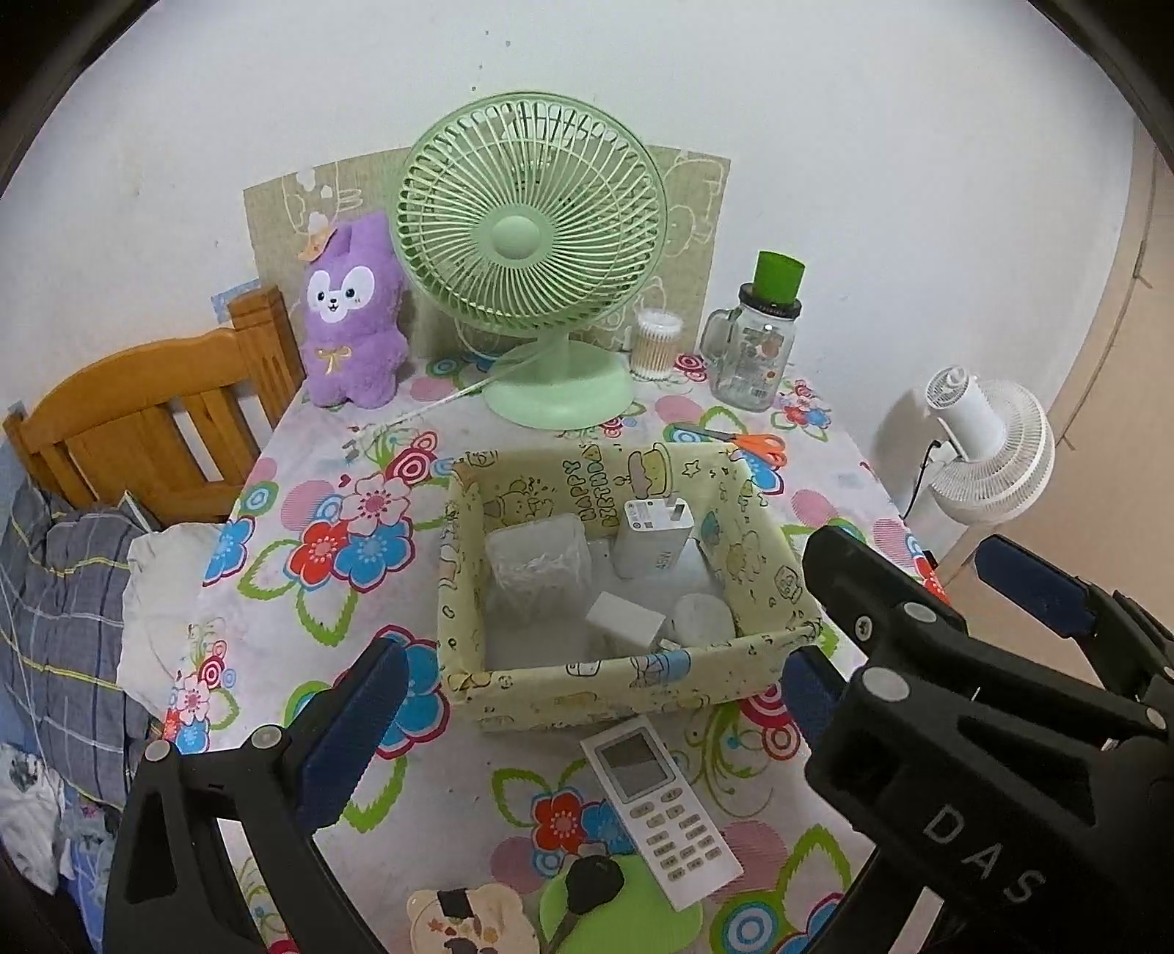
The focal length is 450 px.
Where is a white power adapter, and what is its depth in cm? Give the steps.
Location: (654, 531)
Opposite edges: (615, 540), (689, 534)
Size in pixels = √((689 − 615)² + (540 − 534)²) = 74 px
True size ≈ 5.2 cm
Distance = focal length × true size / size in pixels = 450 × 5.2 / 74 = 31.6 cm
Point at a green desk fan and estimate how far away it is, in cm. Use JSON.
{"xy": [532, 210], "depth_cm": 25.8}
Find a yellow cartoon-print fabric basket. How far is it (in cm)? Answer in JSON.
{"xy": [507, 488], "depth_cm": 30.1}
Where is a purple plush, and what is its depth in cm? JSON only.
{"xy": [352, 349], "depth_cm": 42.1}
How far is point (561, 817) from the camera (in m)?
0.224
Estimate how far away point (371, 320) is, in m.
0.417
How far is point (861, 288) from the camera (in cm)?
53.7
